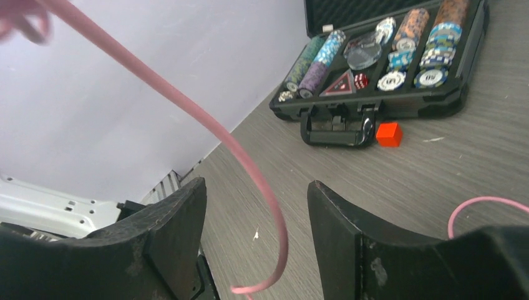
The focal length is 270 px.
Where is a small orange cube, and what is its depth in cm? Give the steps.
Pixel: (390, 131)
Edges: (376, 134), (402, 134)
Size in pixels = 402 - 376 = 26 px
Real size ~ 3.6 cm
Depth = focal length * real size / size in pixels = 270 * 3.6 / 26 = 37.4 cm
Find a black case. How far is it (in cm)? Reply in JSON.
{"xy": [372, 105], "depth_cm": 39.7}
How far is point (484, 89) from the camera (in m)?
0.356
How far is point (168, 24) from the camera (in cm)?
61.0
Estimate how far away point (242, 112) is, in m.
0.782
